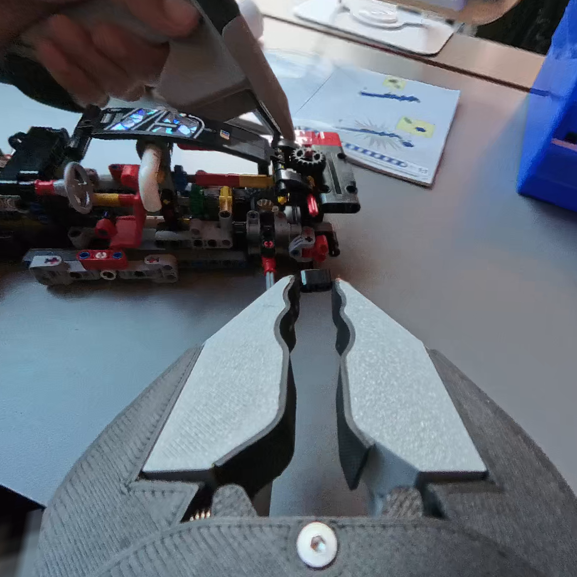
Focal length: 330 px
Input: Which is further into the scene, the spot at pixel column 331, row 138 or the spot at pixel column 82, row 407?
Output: The spot at pixel column 331, row 138
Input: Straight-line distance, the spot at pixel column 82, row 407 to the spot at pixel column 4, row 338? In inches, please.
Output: 2.3 inches
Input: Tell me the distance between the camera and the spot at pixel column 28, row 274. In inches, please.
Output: 8.0 inches
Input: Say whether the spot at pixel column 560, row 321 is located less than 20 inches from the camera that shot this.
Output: Yes
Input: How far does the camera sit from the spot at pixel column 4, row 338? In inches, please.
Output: 7.0 inches
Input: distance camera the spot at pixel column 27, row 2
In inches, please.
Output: 7.7 inches
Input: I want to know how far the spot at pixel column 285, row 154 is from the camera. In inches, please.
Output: 7.5 inches
